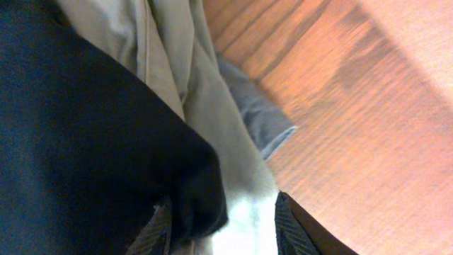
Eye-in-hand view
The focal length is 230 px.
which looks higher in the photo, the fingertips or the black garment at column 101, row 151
The black garment at column 101, row 151
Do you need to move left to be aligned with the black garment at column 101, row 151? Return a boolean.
True
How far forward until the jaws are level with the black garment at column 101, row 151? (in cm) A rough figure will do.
3 cm
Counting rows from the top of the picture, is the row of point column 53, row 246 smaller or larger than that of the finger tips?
Larger
